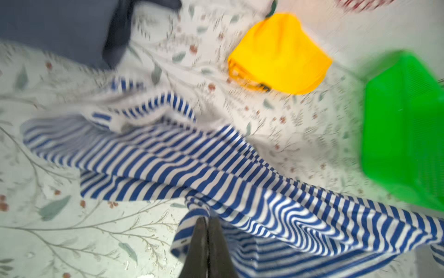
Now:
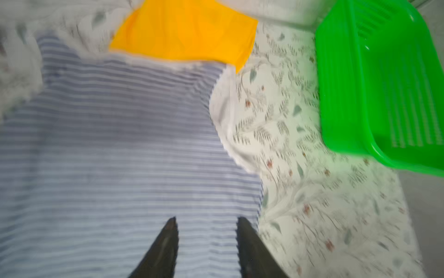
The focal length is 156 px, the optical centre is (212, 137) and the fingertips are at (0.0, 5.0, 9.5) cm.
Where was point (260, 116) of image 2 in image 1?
[321, 129]
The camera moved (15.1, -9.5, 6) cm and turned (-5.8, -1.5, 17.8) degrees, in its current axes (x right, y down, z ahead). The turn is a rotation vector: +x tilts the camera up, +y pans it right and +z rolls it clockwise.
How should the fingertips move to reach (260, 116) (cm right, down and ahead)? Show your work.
In image 1: (321, 129)
Lens distortion: small
With the camera's turn undone = (321, 129) rotated by (5.8, 1.5, -17.8) degrees = (319, 78)
Shift in x = 319 - 260 = 59 px
Pixels from centre = 319 - 212 = 107 px
Depth = (focal length * move right - pixels from centre * move ahead) / shift = (156 * 15.1 - 107 * 6) / 59 = (2355.6 - 642) / 59 = 1713.6 / 59 = 29.0 cm
Right of the camera: about 8.9 cm
Down from the camera: about -3.7 cm
Offset = (right, down, depth) - fingertips = (8.9, -3.7, 29.0) - (0.0, 5.0, 9.5) = (8.9, -8.7, 19.5) cm
Between the fingers? no
